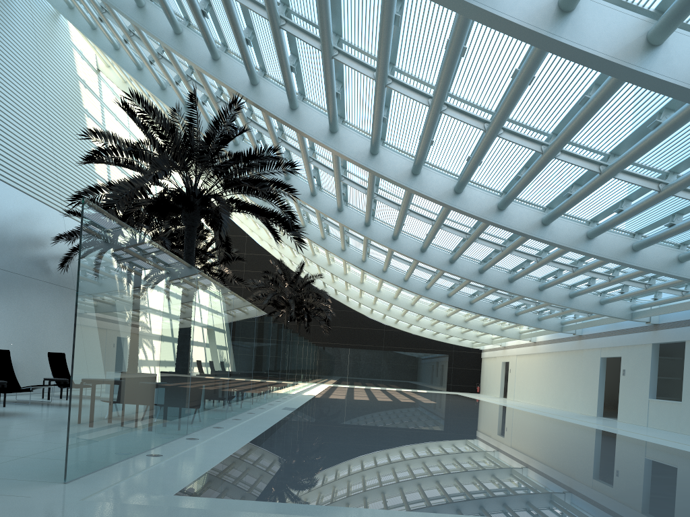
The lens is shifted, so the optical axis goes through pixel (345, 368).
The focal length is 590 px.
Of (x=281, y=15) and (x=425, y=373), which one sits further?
(x=425, y=373)

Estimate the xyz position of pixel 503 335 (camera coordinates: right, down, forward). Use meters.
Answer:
(8.17, -1.66, 30.26)

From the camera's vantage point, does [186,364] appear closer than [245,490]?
No

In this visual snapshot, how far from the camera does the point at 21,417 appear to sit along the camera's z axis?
10372 mm

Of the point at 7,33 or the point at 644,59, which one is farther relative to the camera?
the point at 7,33

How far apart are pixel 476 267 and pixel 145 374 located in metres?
13.1

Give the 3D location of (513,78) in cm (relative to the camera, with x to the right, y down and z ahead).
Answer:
(222, -382, 774)

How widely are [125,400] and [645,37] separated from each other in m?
6.71

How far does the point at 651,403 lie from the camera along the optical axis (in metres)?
18.2

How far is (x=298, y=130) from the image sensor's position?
40.1 feet

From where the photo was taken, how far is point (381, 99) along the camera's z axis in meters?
9.66

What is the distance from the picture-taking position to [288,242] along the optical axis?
30436 millimetres

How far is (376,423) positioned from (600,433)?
240 inches

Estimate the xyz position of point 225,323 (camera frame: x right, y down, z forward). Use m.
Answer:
(-2.35, -0.87, 11.56)

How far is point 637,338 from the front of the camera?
63.5ft

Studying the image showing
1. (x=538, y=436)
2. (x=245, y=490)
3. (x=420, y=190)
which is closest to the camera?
(x=245, y=490)

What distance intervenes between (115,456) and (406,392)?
100 feet

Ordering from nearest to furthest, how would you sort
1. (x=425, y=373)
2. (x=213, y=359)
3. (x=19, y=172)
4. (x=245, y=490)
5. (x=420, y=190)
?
(x=245, y=490)
(x=213, y=359)
(x=420, y=190)
(x=19, y=172)
(x=425, y=373)

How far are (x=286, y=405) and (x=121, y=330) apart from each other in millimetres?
11560

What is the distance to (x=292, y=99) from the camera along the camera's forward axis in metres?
11.7

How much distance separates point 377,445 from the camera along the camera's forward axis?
989 centimetres

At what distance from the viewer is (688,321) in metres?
16.4

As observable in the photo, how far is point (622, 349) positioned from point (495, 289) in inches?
223
